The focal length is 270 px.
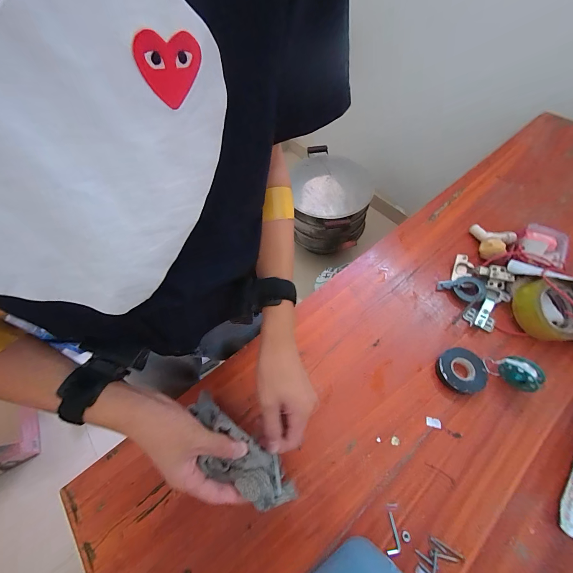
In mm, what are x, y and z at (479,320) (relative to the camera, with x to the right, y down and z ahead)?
(361, 63, 505)

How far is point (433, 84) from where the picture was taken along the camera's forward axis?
40.65 inches

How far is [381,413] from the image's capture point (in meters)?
0.447

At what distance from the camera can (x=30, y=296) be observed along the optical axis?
0.230 metres

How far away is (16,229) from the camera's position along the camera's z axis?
185 mm

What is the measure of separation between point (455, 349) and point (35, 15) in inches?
23.66

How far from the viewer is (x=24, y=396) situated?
263mm

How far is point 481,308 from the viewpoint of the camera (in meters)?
0.515

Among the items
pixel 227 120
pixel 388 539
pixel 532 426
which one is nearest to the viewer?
pixel 227 120

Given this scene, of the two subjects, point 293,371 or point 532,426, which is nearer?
point 293,371

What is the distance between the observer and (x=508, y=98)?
2.724ft

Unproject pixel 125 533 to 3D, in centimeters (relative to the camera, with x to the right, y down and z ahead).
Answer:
(-22.7, 34.7, 37.9)

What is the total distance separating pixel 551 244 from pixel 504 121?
530 mm

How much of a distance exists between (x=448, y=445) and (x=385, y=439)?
96mm

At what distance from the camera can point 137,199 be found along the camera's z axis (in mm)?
214

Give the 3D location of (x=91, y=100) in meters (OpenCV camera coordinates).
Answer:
(-0.112, -0.107, 0.155)

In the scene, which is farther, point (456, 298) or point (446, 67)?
point (446, 67)

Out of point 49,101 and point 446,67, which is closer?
point 49,101

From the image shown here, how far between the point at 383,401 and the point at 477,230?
0.450m

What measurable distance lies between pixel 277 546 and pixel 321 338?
305 millimetres

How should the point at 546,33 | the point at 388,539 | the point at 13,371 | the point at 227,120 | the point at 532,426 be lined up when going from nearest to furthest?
the point at 227,120 → the point at 13,371 → the point at 388,539 → the point at 532,426 → the point at 546,33

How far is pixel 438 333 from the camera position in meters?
0.509

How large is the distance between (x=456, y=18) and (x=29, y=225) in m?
1.332
